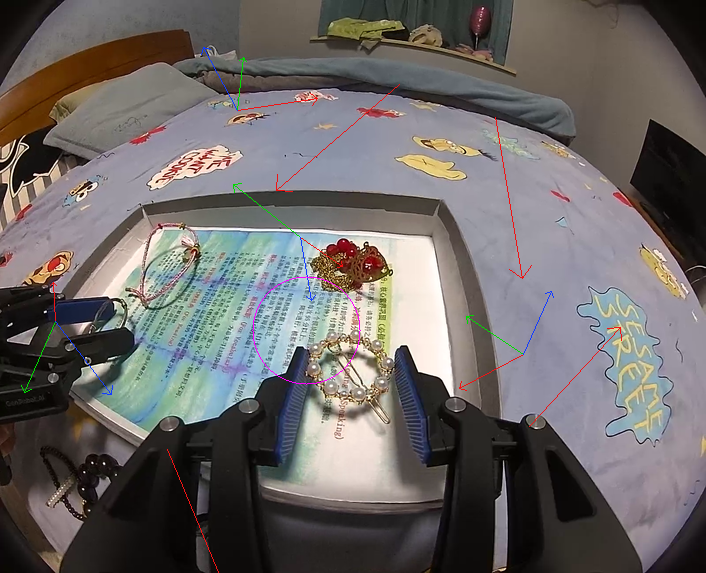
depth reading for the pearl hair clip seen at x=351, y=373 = 13.1 centimetres
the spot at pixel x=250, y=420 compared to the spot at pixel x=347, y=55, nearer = The spot at pixel x=250, y=420
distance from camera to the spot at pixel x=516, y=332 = 15.1 centimetres
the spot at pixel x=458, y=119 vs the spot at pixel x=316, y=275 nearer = The spot at pixel x=316, y=275
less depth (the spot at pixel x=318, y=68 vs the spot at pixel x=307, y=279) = The spot at pixel x=307, y=279
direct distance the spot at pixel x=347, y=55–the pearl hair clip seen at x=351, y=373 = 224.4 centimetres
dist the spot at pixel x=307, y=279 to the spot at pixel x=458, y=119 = 74.0 centimetres
